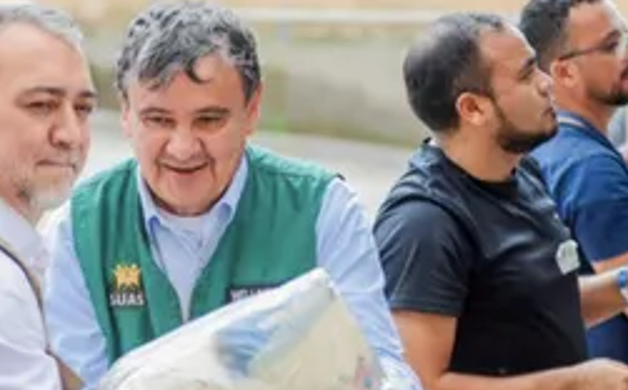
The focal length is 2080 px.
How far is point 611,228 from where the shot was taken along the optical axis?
5.00m

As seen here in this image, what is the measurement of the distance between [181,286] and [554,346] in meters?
0.99

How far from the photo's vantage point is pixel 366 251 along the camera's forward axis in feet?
12.0

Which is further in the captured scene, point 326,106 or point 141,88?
point 326,106

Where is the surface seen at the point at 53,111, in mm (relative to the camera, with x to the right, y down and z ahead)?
(-407, -131, 3251)

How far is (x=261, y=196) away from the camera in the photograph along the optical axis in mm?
3666

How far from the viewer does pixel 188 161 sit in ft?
11.9

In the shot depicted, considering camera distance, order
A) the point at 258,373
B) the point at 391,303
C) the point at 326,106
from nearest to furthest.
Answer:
the point at 258,373, the point at 391,303, the point at 326,106

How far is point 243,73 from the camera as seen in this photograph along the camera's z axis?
370 cm

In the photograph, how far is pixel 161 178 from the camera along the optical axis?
3649mm

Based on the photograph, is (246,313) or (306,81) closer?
(246,313)

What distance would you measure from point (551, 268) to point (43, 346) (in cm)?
159

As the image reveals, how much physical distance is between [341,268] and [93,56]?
18.4m

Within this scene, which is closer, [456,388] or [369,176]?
[456,388]

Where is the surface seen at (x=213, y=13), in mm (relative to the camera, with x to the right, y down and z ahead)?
(-179, -324, 3717)

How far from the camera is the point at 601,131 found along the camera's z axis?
17.2 ft

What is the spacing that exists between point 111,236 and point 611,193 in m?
1.70

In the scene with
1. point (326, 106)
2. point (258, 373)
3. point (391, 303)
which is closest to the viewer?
point (258, 373)

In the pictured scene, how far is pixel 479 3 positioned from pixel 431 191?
1814 centimetres

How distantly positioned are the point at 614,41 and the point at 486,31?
2.78 feet

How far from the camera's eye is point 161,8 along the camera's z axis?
147 inches

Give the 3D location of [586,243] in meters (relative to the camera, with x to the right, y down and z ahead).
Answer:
(0.66, 0.12, 5.03)

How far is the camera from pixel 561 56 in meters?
5.20
